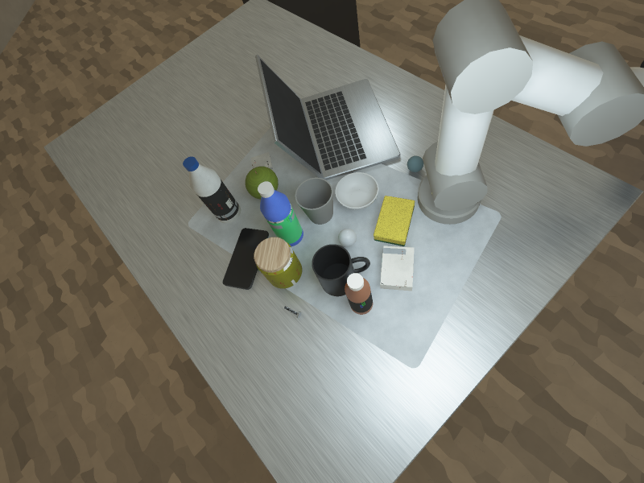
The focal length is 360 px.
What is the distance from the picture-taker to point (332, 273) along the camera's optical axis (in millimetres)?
822

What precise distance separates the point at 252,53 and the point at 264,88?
473 mm

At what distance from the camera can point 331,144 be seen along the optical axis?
98.2 cm

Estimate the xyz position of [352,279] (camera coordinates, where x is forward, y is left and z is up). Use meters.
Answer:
(0.663, -0.056, -0.070)

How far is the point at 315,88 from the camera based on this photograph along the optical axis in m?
1.108

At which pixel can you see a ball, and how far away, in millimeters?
(347, 237), 815 millimeters

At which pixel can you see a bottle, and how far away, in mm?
(279,214), 752 mm

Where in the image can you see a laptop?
(328,125)

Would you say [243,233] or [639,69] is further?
[243,233]

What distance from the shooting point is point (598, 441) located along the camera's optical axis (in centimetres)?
127.5

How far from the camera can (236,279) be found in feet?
2.802

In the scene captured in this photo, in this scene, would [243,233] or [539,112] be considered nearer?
[243,233]

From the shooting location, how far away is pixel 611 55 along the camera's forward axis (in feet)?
1.801

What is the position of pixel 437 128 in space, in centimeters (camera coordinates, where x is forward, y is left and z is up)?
(95.7, -30.3, 29.7)

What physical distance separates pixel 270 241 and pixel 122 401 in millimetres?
1382

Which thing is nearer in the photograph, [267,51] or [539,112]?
[267,51]

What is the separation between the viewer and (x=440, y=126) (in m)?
0.654

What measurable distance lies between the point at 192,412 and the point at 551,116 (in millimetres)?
2270

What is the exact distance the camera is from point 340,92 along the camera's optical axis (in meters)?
1.063

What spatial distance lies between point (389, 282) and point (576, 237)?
15.90 inches
